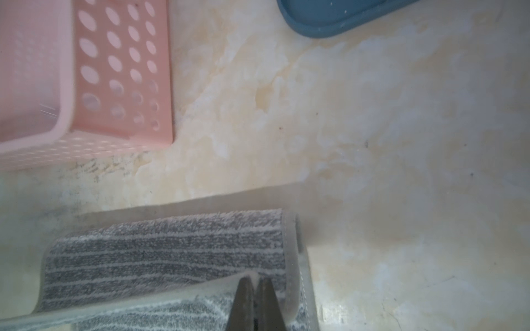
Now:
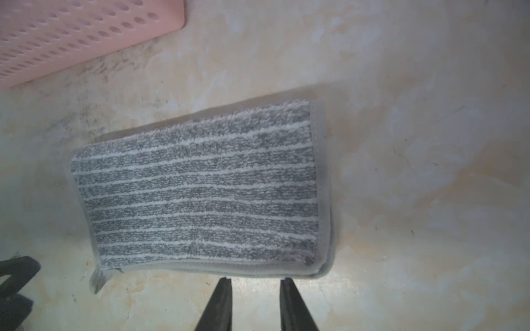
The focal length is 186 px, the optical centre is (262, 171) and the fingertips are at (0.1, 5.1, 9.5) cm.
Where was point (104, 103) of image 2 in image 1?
[95, 202]
